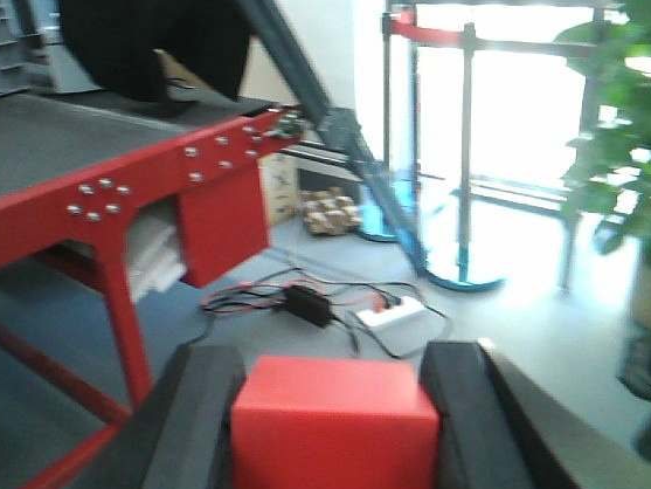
Input: please estimate depth for the red-framed table at pixel [92, 197]
Say it as you would aloud.
Output: One hundred two centimetres
Input: Distance from the spot at [498, 325] to the spot at [339, 240]? Say it as you would aloud.
Output: Seventy-six centimetres
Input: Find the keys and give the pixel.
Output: No keys in this image
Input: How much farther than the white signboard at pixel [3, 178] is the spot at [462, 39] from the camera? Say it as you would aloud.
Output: Not found
